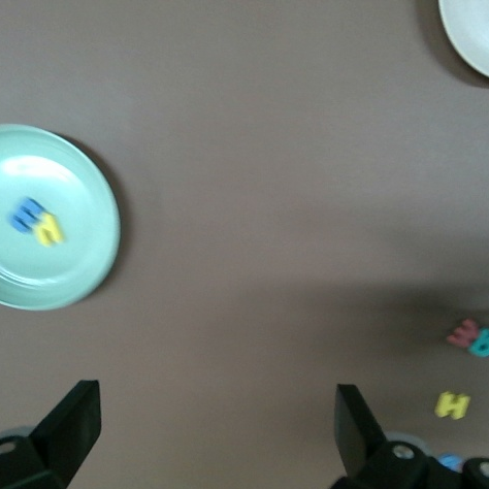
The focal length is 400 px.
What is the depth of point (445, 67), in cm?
43.1
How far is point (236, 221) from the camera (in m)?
0.459
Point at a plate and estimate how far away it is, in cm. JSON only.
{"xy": [24, 214], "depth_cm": 44.0}
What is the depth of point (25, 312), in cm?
47.5
